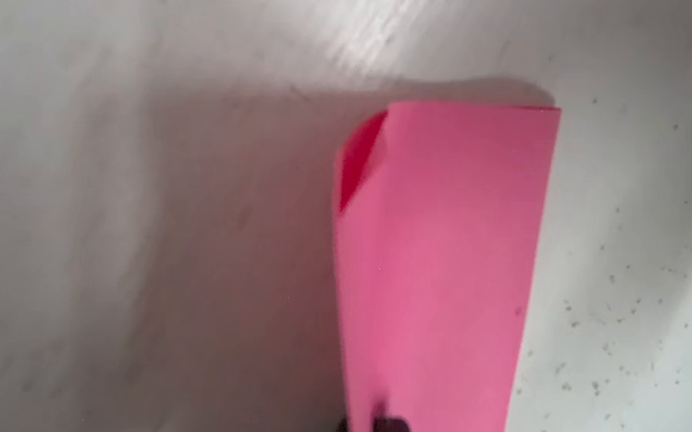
Q1. am i right that point <232, 420> is further from camera than point <675, 413>
A1. nope

Q2. Work out how far point <506, 197> is from the camera's viewpoint. (Unit: inches)
A2. 3.9

Q3. So how far away from us is point <244, 9> in this picture (inches)?
A3. 2.5

